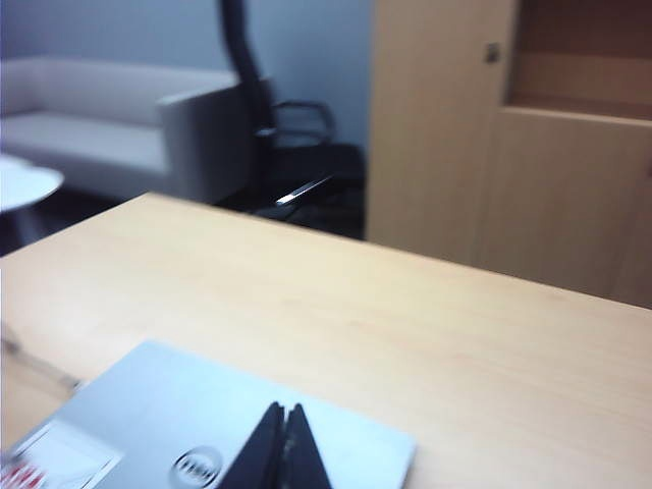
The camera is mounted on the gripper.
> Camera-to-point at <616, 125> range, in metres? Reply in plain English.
Measured from the camera, the point at <616, 125> is 1.58m away.
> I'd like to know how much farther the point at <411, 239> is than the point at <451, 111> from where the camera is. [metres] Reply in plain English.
The point at <411, 239> is farther from the camera than the point at <451, 111> by 0.33m.
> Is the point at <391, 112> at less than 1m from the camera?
no
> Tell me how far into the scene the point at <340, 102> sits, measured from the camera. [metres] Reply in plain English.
In camera coordinates, the point at <340, 102> has a depth of 2.47m.
